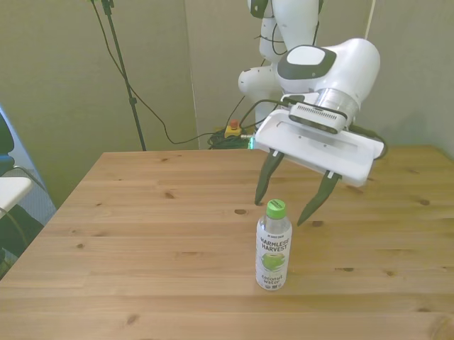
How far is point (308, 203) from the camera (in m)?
0.430
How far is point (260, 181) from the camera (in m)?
0.471
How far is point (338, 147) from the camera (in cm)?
44.3
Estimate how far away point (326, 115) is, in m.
0.454
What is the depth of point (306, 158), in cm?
45.6
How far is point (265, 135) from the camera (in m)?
0.496
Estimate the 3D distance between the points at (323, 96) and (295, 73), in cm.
7.6
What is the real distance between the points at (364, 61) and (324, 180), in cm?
21.7
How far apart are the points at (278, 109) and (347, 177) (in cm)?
16.9
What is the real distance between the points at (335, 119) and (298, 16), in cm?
31.5
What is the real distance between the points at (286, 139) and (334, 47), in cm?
19.8
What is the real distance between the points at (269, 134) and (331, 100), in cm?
11.6
